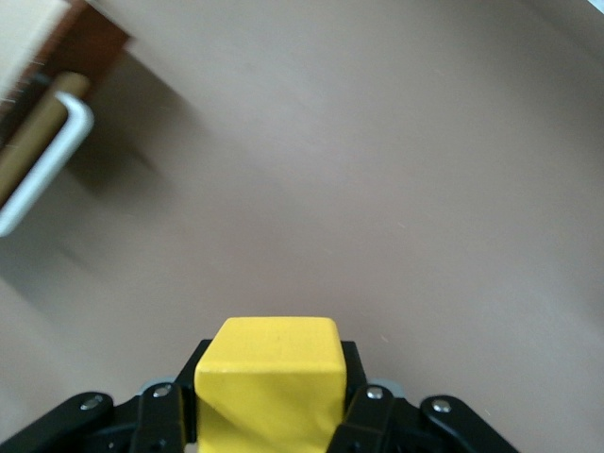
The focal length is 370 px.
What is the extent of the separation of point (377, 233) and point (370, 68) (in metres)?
0.203

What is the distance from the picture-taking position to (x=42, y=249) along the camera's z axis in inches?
19.92

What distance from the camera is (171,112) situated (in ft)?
1.566

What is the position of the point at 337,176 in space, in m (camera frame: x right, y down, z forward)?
(0.041, -0.065, 0.457)

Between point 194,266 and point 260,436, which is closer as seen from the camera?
point 260,436

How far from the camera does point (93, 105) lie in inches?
19.24

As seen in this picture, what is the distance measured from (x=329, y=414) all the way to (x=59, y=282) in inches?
20.70

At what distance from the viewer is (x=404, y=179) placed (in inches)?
17.65

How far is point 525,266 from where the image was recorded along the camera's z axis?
17.23 inches

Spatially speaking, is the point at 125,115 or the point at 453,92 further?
the point at 125,115

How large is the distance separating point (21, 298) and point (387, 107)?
0.566 meters

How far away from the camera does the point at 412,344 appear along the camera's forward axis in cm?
45.7

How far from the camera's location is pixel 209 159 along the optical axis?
475 millimetres

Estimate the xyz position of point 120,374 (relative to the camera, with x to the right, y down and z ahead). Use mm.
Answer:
(-255, 203, 502)

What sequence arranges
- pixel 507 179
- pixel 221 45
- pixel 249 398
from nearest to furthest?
1. pixel 249 398
2. pixel 507 179
3. pixel 221 45

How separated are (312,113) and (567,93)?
0.984ft

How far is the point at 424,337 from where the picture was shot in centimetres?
45.5
